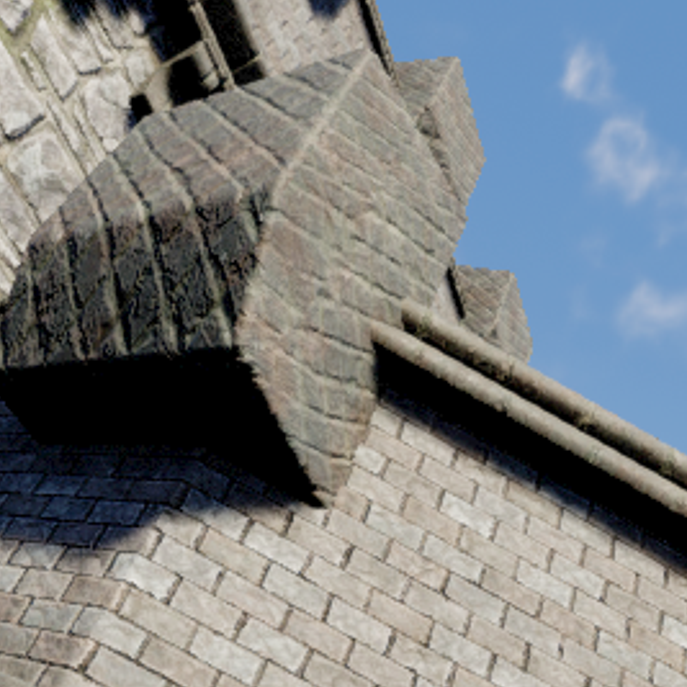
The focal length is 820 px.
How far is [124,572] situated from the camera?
2779 millimetres

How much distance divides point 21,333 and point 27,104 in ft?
8.94

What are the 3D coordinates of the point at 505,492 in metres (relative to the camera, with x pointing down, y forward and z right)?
(0.68, 3.70, 0.70)

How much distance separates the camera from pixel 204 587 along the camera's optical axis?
285 cm

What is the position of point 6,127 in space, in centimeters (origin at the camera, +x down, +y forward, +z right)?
(-136, 537, -220)

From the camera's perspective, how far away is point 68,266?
11.4ft

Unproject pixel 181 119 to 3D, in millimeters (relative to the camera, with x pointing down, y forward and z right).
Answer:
(-1072, 4217, -823)

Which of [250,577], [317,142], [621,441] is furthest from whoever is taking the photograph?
[621,441]

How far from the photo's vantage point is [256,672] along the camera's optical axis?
274 centimetres

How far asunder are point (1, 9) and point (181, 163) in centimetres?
267

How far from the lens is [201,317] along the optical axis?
295cm

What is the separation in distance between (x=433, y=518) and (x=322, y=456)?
1.90ft

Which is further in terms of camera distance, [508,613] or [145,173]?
[145,173]

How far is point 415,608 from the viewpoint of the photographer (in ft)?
10.4

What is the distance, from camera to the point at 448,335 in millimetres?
4041

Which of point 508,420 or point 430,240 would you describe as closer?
point 508,420

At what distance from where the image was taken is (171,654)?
2.65 metres

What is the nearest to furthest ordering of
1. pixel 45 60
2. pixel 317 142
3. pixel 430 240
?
pixel 317 142 → pixel 430 240 → pixel 45 60

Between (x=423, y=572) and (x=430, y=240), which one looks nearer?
(x=423, y=572)

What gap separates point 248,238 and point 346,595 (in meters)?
1.38

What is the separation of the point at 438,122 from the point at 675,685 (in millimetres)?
7329

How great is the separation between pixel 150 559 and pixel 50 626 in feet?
1.38

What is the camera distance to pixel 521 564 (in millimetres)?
3490
